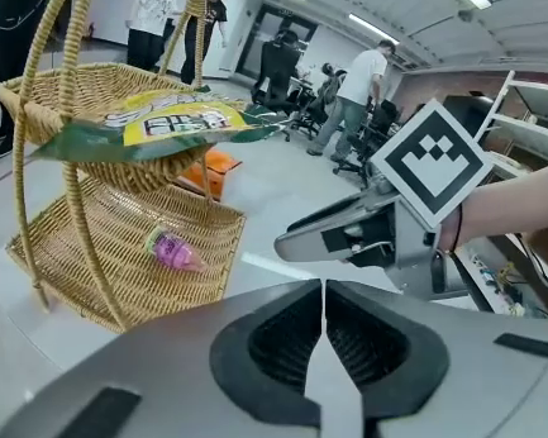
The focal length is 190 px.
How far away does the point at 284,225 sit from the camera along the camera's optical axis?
422 mm

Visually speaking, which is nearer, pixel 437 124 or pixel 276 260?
pixel 437 124

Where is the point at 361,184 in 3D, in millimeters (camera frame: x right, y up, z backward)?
(1001, 389, -2017)

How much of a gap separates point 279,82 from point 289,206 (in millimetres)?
1886

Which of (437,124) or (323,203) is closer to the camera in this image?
(437,124)

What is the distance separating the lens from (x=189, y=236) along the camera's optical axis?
293 mm

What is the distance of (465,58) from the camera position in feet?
5.184

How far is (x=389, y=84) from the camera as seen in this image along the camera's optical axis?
359.3 cm

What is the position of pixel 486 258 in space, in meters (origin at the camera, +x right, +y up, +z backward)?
(1.868, -0.477, -1.079)

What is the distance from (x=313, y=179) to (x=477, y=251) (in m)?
1.748

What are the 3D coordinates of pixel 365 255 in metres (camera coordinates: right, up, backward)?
(0.084, -0.036, -0.166)

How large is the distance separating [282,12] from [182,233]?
19.986ft

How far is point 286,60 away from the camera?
1.532 metres

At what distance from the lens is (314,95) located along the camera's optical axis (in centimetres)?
248.1

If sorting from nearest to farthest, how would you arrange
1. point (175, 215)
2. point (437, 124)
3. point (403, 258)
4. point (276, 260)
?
point (437, 124)
point (403, 258)
point (175, 215)
point (276, 260)

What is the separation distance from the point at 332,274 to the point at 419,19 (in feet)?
14.159

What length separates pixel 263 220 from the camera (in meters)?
0.414

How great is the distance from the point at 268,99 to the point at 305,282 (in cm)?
214.1

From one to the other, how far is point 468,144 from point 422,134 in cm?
3.4

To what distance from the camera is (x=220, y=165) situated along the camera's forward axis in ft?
1.225

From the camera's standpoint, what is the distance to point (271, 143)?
80.27 inches

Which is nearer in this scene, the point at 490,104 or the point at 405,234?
the point at 405,234

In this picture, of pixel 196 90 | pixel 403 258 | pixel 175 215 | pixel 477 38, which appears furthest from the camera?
pixel 477 38
